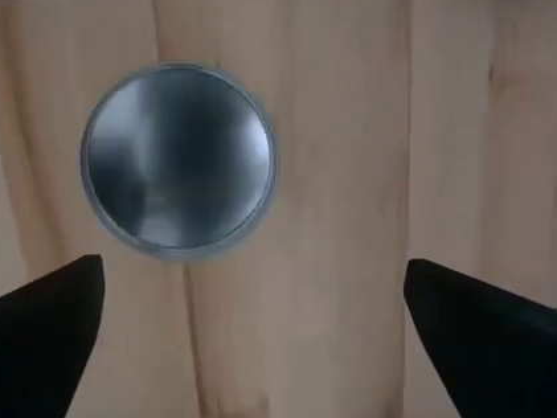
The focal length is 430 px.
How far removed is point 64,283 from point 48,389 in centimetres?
2.0

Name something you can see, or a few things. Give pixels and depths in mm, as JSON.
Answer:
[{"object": "can", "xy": [180, 158], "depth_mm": 141}]

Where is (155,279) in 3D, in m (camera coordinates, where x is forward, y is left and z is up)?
(0.251, 0.074, -0.043)

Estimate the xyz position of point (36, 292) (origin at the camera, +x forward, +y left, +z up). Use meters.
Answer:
(0.076, 0.046, -0.016)

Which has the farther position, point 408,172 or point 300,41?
point 408,172

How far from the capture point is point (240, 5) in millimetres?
226

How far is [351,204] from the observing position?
0.265 m

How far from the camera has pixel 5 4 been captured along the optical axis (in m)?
0.202

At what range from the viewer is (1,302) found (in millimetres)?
71

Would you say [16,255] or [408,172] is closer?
[16,255]

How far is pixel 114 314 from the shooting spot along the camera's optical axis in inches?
9.88

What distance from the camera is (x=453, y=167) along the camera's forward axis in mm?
272

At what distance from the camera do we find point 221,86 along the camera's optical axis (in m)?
0.141

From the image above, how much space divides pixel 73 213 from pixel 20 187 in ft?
0.105

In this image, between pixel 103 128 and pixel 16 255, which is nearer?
pixel 103 128

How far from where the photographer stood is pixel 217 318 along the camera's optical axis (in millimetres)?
265

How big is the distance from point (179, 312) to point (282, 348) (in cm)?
7.1

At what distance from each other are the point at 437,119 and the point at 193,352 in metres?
0.205
